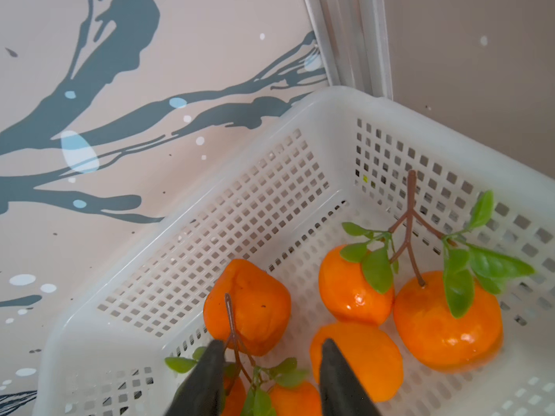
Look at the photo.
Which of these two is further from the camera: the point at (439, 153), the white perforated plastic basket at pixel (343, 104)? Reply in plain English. I think the white perforated plastic basket at pixel (343, 104).
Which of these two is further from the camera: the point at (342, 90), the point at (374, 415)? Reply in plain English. I think the point at (342, 90).
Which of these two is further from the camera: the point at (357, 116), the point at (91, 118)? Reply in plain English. I think the point at (357, 116).
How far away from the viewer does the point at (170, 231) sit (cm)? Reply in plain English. About 24.2 cm from the camera.
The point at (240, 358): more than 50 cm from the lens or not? no
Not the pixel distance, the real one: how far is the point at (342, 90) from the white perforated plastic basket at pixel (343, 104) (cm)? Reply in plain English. Estimated: 1.2 cm.
